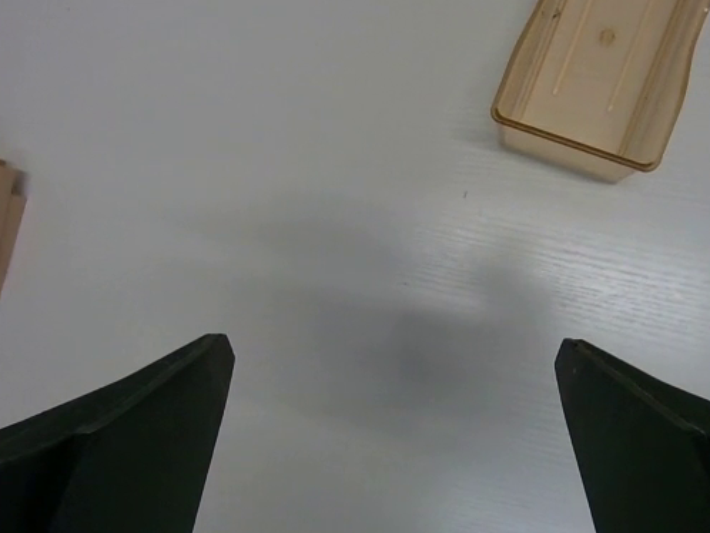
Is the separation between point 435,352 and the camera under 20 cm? No.
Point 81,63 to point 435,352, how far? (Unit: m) Close to 0.304 m.
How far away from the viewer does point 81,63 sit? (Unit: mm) I'd say 391 mm.
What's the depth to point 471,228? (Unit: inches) Roughly 12.8 in from the viewpoint.
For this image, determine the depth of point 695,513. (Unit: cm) Close to 7.6 cm.
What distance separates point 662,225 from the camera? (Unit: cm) About 29.9 cm.
